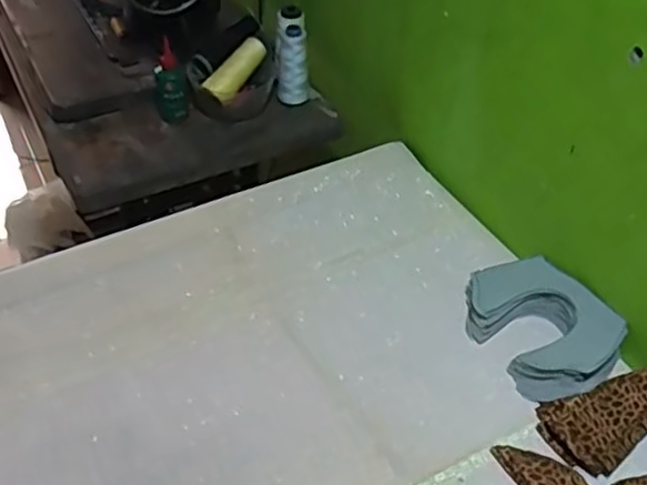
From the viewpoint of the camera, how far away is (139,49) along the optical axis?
106.3cm

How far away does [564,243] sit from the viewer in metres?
0.735

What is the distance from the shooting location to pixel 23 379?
0.689 metres

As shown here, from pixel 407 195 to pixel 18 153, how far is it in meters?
1.654

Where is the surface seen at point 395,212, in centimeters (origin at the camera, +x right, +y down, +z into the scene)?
(8.8, -3.7, 85.9)

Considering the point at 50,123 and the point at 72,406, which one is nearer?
the point at 72,406

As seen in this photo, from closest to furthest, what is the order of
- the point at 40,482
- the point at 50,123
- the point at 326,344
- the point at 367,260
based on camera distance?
the point at 40,482
the point at 326,344
the point at 367,260
the point at 50,123

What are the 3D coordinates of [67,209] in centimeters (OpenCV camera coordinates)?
(-61.0, -7.9, 167.6)

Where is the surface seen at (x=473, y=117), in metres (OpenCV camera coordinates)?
(0.178, -0.149, 0.834)

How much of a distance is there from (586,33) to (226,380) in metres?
0.466

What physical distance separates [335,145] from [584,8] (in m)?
0.428

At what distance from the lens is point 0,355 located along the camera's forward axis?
707 millimetres

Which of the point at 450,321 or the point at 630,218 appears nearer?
the point at 630,218

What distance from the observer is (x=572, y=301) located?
73.3 centimetres

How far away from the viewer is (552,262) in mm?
762

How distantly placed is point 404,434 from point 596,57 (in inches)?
15.14

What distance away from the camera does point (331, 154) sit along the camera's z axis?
0.970 meters

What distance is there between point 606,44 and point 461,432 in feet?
1.222

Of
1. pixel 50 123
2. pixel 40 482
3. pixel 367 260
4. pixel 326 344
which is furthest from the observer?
pixel 50 123

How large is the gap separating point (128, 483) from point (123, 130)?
53.2cm

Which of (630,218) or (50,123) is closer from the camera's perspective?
(630,218)

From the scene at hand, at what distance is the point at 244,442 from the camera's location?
0.650m

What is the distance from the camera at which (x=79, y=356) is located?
70.7cm
